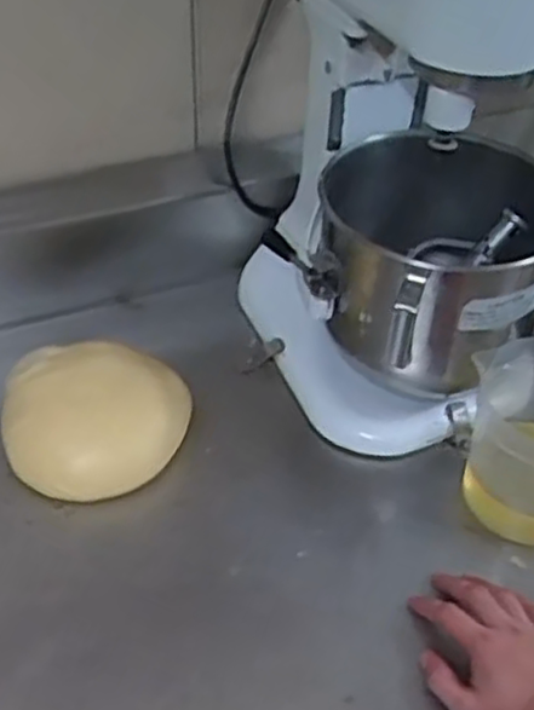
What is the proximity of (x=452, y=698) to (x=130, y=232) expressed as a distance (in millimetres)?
629

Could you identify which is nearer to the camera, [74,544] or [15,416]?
[74,544]

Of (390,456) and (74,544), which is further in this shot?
(390,456)

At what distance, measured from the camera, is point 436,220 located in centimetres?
89.3

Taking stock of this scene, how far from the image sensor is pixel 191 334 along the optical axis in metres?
1.103

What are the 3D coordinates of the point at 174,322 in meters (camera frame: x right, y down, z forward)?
(-0.117, -0.042, 1.086)

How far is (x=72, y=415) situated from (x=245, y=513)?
0.193m

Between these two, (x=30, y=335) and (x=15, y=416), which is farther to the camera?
(x=30, y=335)

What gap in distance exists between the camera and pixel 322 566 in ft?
2.574

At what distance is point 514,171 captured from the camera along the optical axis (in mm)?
825

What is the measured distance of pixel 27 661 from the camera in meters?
0.701

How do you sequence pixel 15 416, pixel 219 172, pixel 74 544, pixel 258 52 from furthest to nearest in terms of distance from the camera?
pixel 219 172
pixel 258 52
pixel 15 416
pixel 74 544

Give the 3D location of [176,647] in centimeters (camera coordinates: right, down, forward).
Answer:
(-7.6, 24.7, 71.4)

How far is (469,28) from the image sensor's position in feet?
2.810

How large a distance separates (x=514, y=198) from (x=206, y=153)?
0.390 m

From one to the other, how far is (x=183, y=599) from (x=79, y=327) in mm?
417

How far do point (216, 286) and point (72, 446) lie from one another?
1.163 ft

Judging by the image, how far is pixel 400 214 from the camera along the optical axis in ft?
2.915

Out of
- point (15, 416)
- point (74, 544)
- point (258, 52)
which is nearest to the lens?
point (74, 544)

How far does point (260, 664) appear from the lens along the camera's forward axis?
705 mm

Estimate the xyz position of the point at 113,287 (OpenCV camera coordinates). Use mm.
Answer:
(-186, -82, 1041)

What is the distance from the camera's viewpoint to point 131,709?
67.6 cm

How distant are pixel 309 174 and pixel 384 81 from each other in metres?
0.152
